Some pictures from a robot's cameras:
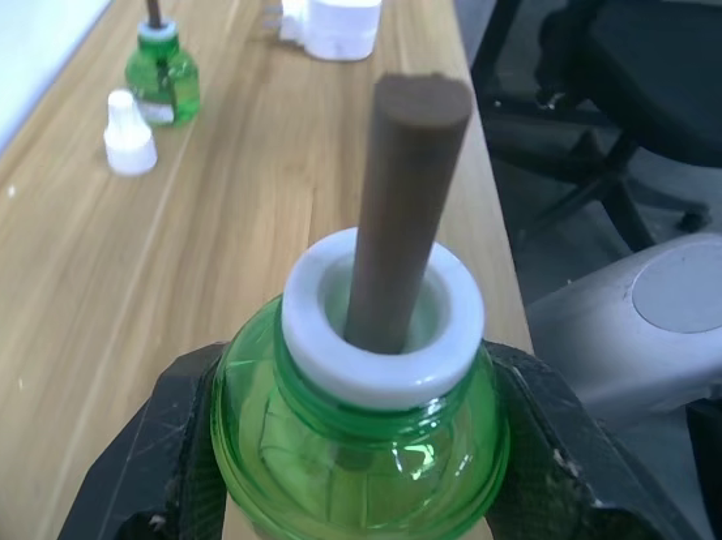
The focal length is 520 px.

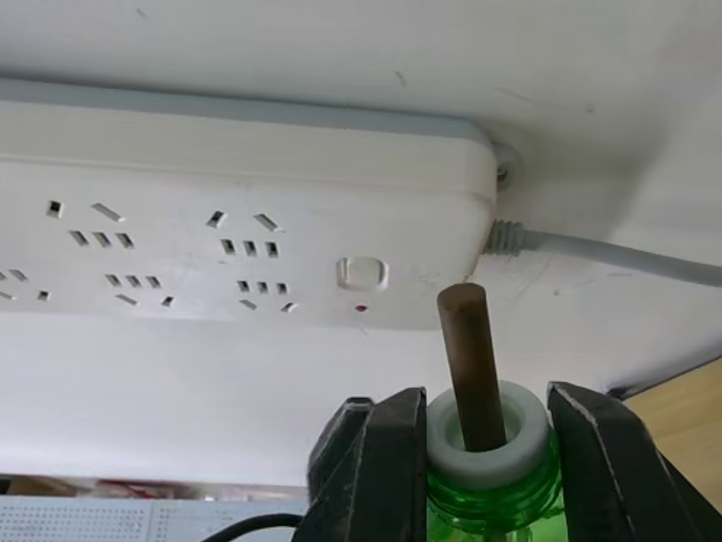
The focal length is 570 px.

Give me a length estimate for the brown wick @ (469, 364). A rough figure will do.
27 mm.

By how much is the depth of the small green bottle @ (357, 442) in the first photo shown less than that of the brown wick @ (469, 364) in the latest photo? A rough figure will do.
21 mm.

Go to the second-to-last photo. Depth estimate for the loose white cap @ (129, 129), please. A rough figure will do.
241 mm.

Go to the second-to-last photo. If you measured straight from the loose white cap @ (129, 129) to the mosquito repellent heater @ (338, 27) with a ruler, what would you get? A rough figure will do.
163 mm.

